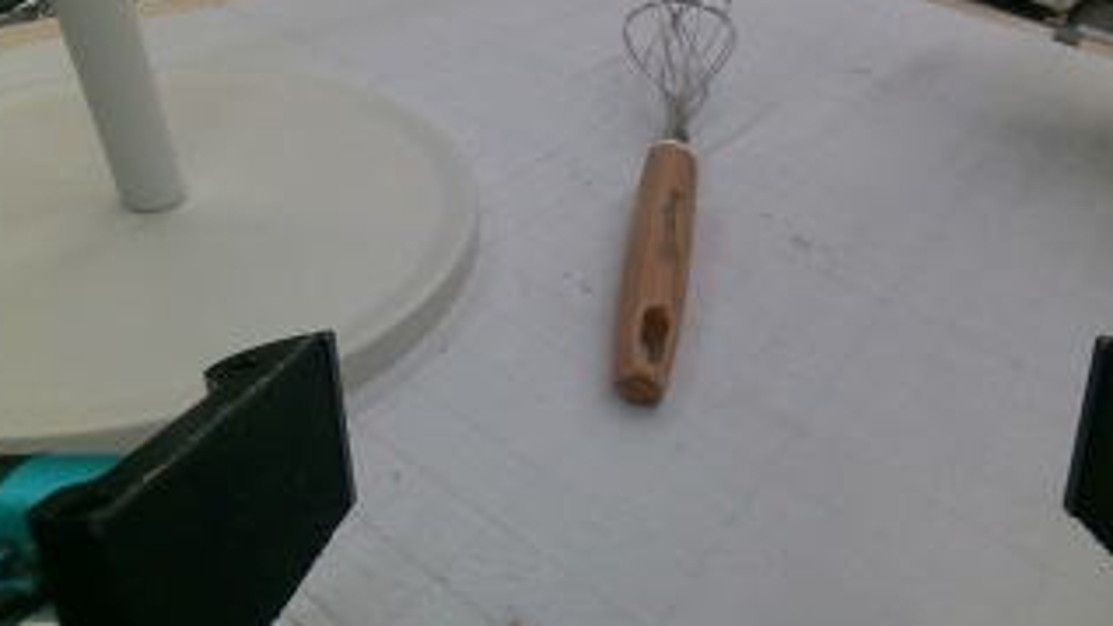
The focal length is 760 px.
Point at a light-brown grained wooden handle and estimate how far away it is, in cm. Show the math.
Pixel: (663, 232)
Edges: (623, 268), (686, 276)
Size in pixels = √((686 - 623)² + (276 - 268)²) = 64 px
True size ≈ 2.1 cm
Depth = focal length × true size / size in pixels = 760 × 2.1 / 64 = 24.9 cm
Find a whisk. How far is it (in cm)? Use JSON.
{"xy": [677, 26], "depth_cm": 47.3}
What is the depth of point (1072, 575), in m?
0.198
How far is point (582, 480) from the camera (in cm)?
20.0
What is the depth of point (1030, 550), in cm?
20.2
